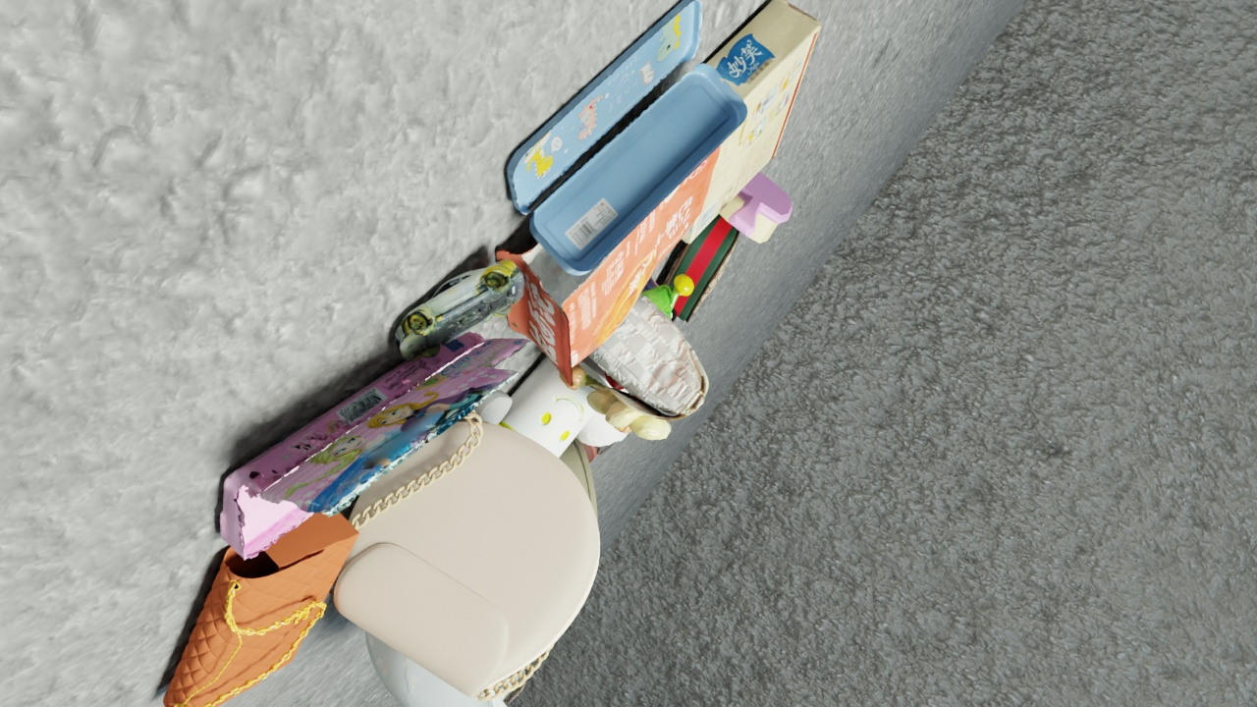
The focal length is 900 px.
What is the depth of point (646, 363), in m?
0.841
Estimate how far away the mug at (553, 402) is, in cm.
96.7
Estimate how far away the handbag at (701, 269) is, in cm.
118.6
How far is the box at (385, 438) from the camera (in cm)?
63.8
